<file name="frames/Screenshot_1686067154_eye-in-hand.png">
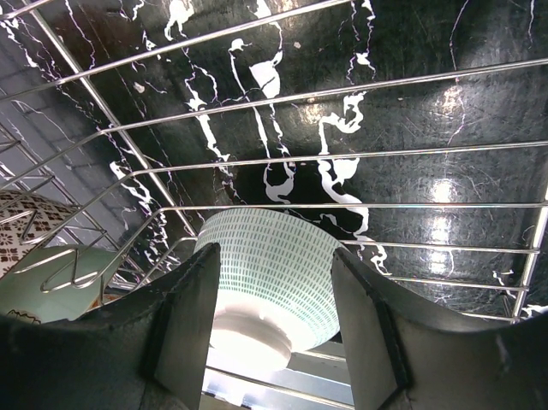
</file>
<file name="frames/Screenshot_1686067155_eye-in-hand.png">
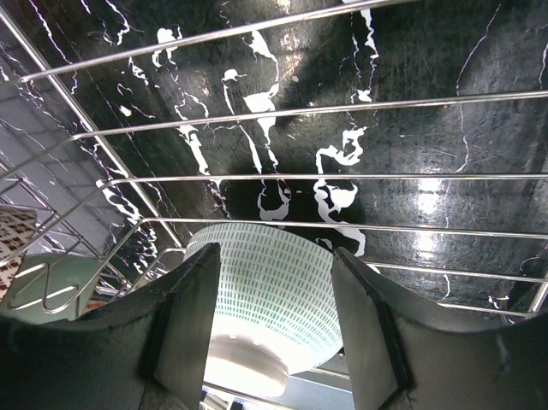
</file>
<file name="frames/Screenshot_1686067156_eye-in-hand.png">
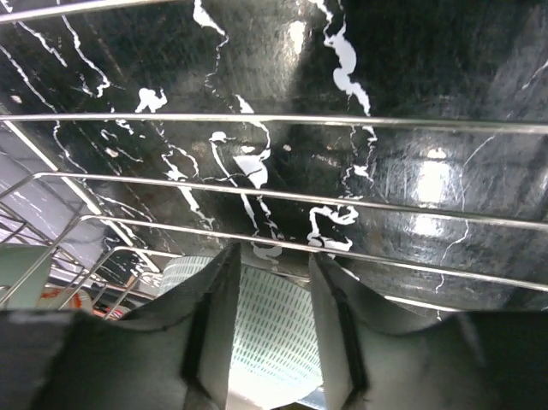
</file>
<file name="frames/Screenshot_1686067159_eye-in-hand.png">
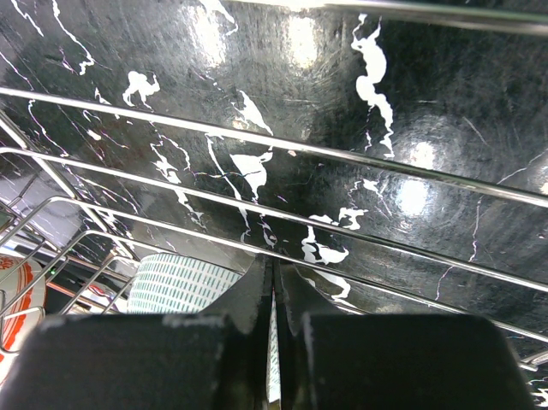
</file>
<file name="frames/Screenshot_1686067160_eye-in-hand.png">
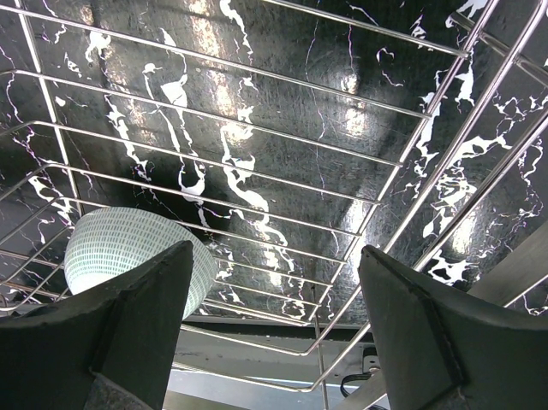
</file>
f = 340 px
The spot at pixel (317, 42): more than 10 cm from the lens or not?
yes
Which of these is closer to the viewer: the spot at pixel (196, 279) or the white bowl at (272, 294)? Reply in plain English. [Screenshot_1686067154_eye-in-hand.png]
the spot at pixel (196, 279)
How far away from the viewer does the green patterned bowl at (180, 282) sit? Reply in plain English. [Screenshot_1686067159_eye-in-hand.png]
16.3 cm.
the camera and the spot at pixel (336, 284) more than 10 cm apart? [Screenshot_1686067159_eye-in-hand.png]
yes
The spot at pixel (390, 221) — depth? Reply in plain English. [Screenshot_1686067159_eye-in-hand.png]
I'd estimate 12.4 cm.
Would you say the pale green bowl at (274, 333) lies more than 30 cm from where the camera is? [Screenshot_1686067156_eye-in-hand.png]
no
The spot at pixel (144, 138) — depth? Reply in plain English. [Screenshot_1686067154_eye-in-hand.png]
The camera is 22.0 cm from the spot at pixel (144, 138).
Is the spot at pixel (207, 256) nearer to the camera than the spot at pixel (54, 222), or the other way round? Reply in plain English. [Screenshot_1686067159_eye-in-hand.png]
That's the spot at pixel (207, 256).
